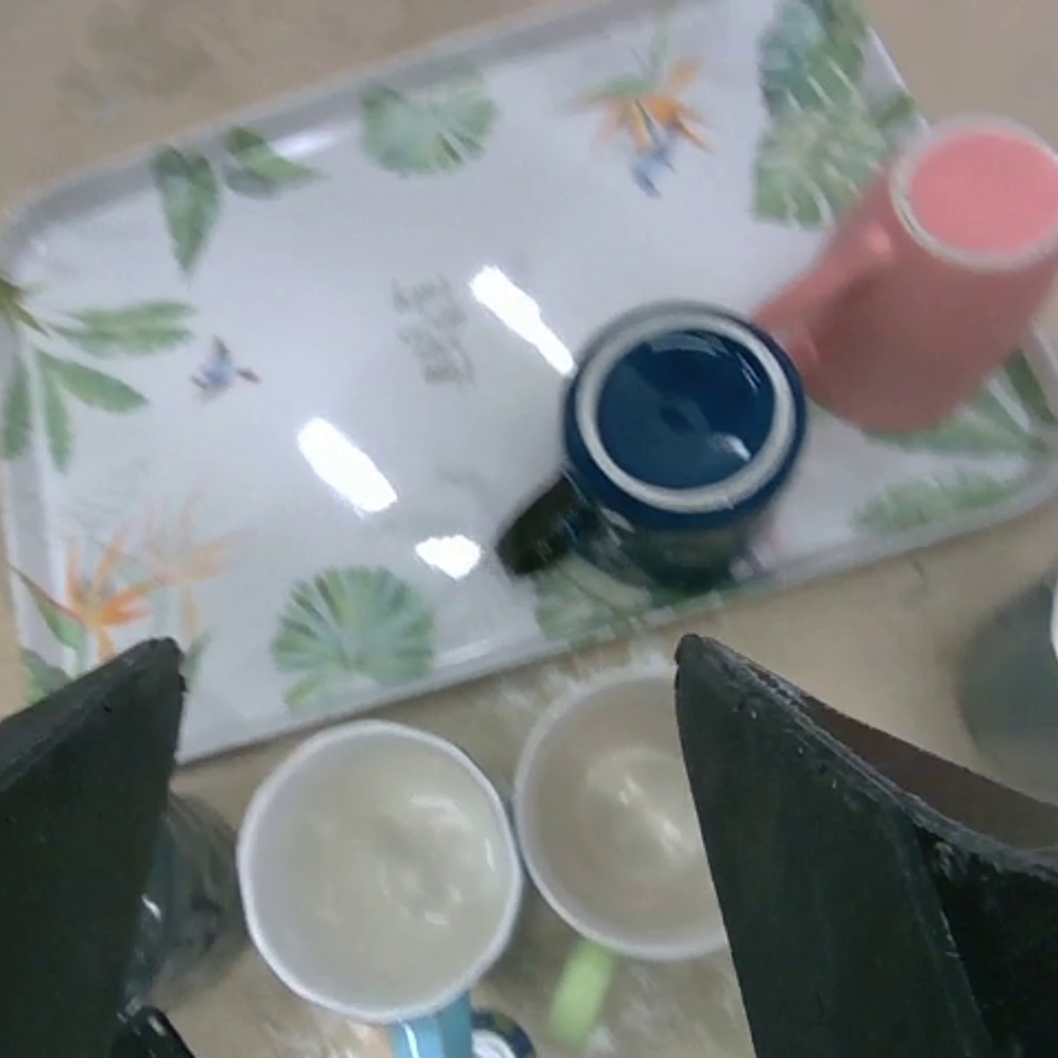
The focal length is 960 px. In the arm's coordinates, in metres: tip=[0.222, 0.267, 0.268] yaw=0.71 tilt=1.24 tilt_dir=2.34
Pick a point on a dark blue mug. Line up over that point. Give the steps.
Dark blue mug: at (686, 397)
Where the gripper would land: (516, 828)
Gap right in the image ≈ 0.063 m
Gap up in the image ≈ 0.139 m
Image right, in the arm's axes = (cos(yaw), sin(yaw)) = (cos(0.71), sin(0.71)) = (0.758, 0.652)
Image up, in the arm's axes = (-sin(yaw), cos(yaw)) = (-0.652, 0.758)
Move = gap right · image right + gap up · image up = 0.063 · (0.758, 0.652) + 0.139 · (-0.652, 0.758) = (-0.043, 0.146) m
Target = tip + move = (0.222, 0.267) + (-0.043, 0.146) = (0.179, 0.413) m
Distance to move = √((-0.043)² + 0.146²) = 0.152 m
Lined up before the move (within 0.02 m)? 0.152 ≥ 0.02, so no
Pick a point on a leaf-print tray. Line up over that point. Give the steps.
Leaf-print tray: at (303, 298)
Where the gripper would land: (516, 828)
Gap right in the image ≈ -0.100 m
Gap up in the image ≈ 0.256 m
Image right, in the arm's axes = (cos(yaw), sin(yaw)) = (cos(0.71), sin(0.71)) = (0.758, 0.652)
Image up, in the arm's axes = (-sin(yaw), cos(yaw)) = (-0.652, 0.758)
Move = gap right · image right + gap up · image up = -0.100 · (0.758, 0.652) + 0.256 · (-0.652, 0.758) = (-0.243, 0.129) m
Target = tip + move = (0.222, 0.267) + (-0.243, 0.129) = (-0.021, 0.396) m
Distance to move = √((-0.243)² + 0.129²) = 0.275 m
Lined up before the move (within 0.02 m)? 0.275 ≥ 0.02, so no
